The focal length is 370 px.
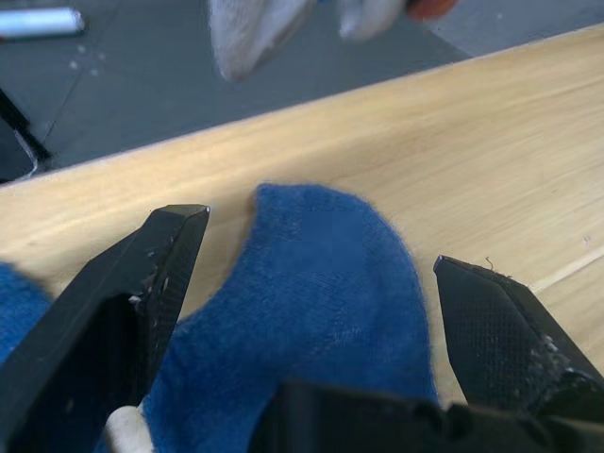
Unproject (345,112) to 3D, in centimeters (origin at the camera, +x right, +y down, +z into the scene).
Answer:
(1.7, -5.0, 16.1)

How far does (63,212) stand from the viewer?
5.07 inches

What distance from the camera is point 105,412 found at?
0.062 m

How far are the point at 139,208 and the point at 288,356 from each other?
0.074 metres

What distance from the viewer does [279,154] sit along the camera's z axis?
147mm

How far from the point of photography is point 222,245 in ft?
0.409

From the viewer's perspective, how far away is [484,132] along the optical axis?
0.558 ft

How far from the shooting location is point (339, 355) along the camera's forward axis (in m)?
0.110

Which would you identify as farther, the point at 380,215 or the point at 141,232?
the point at 380,215

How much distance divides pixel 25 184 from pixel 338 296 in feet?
0.384

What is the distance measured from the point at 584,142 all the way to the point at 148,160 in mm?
197

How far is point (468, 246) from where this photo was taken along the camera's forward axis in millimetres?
143

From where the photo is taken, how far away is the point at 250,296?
112 mm

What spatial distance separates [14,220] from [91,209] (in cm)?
2.5

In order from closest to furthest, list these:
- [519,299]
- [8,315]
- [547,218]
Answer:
[519,299] < [8,315] < [547,218]

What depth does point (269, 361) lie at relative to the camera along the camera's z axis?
106 millimetres

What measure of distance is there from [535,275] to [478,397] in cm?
8.4

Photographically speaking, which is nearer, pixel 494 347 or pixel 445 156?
pixel 494 347

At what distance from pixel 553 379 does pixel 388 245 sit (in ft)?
0.236

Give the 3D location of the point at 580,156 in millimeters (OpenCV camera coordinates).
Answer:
(129, -34, 173)

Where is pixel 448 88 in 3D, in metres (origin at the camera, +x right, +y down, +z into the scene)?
(0.068, -0.067, 0.177)

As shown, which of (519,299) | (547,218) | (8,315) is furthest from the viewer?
(547,218)
